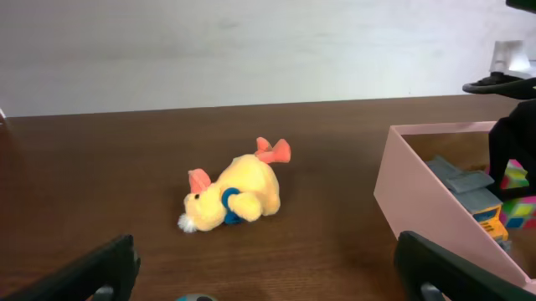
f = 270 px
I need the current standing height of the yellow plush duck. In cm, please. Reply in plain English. The yellow plush duck stands 6.5 cm high.
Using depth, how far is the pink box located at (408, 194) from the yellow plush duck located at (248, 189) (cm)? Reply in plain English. A string stretched from the pink box located at (408, 194) to the yellow plush duck located at (248, 189) would measure 16.8 cm.
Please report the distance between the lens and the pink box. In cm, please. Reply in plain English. Measured from the camera, the pink box is 27.6 cm away.
